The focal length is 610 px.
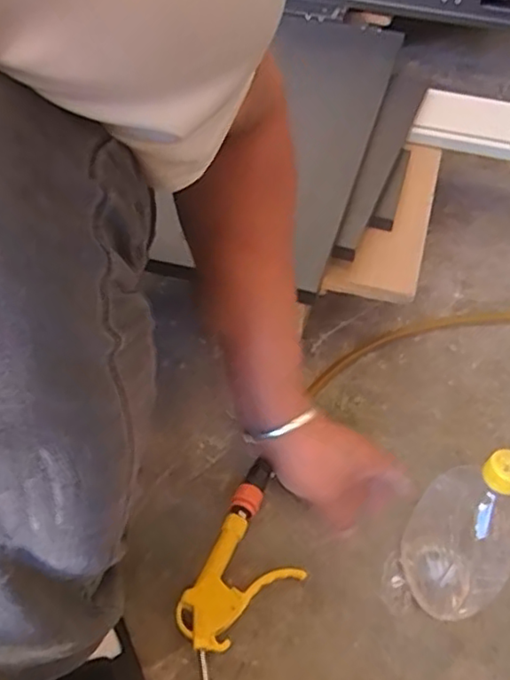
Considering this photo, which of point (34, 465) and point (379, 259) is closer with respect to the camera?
point (34, 465)

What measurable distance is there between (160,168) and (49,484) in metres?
0.14

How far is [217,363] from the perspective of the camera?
770 mm

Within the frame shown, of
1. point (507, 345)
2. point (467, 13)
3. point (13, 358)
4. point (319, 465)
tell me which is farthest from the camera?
point (467, 13)

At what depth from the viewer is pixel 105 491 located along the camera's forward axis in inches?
10.49

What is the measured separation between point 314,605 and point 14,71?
0.51m

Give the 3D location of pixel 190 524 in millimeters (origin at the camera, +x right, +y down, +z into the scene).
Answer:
(-65, 187, 616)

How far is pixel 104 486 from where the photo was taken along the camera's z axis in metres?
0.26

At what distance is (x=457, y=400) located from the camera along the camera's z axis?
0.75 meters

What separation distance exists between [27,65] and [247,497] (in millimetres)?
491

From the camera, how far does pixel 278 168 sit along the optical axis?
0.44 meters

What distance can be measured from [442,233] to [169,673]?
0.77 metres

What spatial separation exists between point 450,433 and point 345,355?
17.4 centimetres

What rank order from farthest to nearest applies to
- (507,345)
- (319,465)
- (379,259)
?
(507,345)
(379,259)
(319,465)

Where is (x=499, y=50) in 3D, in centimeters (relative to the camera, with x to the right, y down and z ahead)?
(62.9, -74.3, 156.4)

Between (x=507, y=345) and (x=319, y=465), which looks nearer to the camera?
(x=319, y=465)

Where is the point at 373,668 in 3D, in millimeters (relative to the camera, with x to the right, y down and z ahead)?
(103, 286, 514)

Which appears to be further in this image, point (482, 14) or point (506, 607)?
point (482, 14)

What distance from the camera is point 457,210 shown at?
1.06 meters

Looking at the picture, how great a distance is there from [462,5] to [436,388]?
1.06 m

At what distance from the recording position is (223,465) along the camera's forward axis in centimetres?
66.1

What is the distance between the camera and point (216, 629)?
513 mm

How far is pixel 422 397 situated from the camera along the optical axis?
74.9 centimetres
